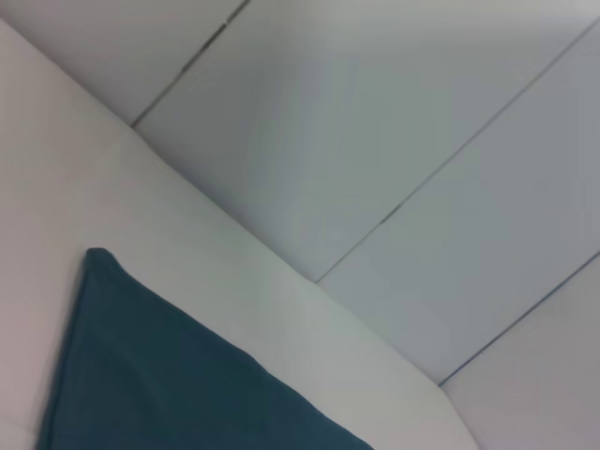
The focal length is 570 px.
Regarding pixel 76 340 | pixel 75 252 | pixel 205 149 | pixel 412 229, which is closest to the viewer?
pixel 76 340

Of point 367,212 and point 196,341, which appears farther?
point 367,212

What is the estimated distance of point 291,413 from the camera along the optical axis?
1.743 ft

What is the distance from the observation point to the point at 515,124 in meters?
0.936

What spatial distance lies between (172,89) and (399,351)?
2.101 ft

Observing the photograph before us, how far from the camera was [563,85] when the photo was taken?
923mm

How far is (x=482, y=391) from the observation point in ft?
3.600

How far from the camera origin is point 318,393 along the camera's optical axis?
2.059ft

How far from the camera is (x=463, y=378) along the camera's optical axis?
3.747 ft

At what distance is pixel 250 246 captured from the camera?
85.3 centimetres

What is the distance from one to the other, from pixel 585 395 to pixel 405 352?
0.309m

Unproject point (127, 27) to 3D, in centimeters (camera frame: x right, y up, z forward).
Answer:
(-21.7, 26.4, 75.4)

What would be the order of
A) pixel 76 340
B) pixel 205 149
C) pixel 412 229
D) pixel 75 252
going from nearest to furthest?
1. pixel 76 340
2. pixel 75 252
3. pixel 205 149
4. pixel 412 229

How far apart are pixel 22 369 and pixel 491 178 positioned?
83.1 centimetres

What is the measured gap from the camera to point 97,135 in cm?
69.3

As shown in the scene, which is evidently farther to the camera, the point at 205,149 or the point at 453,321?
the point at 453,321

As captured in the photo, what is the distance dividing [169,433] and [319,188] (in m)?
0.589

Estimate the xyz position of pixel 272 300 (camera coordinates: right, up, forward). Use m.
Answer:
(-0.028, -0.093, 0.740)

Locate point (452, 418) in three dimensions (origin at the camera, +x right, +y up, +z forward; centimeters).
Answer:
(28.6, -34.2, 103.9)

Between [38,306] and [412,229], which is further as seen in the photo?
[412,229]

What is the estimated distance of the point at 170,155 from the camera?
839mm

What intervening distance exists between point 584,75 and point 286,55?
48.7cm

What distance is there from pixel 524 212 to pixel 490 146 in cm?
15.4
